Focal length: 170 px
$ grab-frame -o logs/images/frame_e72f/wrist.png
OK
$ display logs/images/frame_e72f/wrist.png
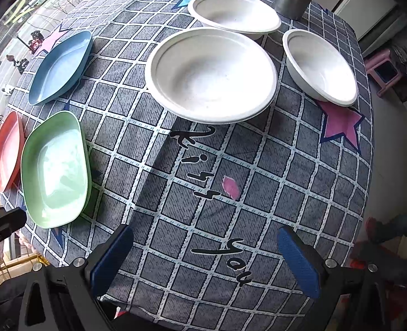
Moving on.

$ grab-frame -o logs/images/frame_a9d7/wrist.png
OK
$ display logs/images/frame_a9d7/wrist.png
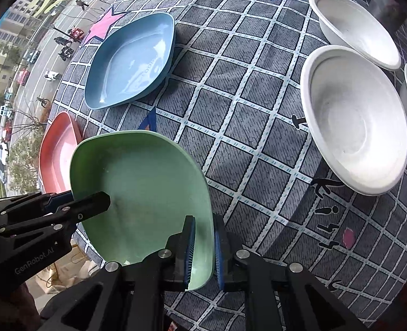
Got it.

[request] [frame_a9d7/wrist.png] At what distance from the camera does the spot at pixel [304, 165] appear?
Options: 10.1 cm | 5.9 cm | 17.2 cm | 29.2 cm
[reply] 17.2 cm
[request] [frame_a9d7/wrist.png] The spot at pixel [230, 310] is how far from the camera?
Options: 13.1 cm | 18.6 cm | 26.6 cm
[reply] 18.6 cm
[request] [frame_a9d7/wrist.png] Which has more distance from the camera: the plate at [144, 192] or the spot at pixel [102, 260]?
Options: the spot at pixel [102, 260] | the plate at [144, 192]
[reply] the spot at pixel [102, 260]
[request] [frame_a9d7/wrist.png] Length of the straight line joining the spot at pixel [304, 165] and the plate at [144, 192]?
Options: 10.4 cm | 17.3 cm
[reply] 17.3 cm
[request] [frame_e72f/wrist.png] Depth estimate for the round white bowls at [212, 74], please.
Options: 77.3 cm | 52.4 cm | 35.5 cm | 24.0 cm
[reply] 24.0 cm
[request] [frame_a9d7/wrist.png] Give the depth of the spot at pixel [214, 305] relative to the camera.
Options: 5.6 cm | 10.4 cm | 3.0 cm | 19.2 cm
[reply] 19.2 cm
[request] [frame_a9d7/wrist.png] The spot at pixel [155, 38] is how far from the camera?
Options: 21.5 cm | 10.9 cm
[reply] 21.5 cm
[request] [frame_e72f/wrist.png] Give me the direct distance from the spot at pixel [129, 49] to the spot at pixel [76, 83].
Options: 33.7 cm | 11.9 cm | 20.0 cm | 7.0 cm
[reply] 11.9 cm
